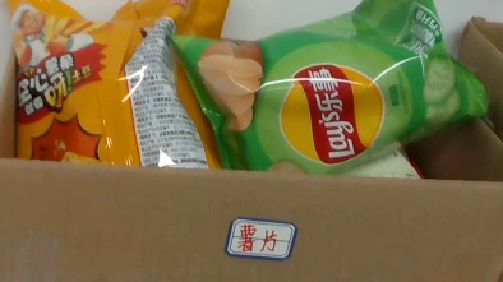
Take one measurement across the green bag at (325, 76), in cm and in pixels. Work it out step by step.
Actual size: about 15.1 cm
Edges: (212, 124), (441, 28)
Size in the image = sqrt((441 - 212)^2 + (124 - 28)^2) = 248 px
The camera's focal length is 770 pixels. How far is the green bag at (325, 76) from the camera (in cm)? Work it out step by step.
Distance = focal length * actual size / size in the image = 770 * 15.1 / 248 = 46.9 cm
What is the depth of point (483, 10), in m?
0.621
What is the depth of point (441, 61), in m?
0.477
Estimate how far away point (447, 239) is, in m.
0.451
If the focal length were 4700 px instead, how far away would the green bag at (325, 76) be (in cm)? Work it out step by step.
Distance = focal length * actual size / size in the image = 4700 * 15.1 / 248 = 286.2 cm
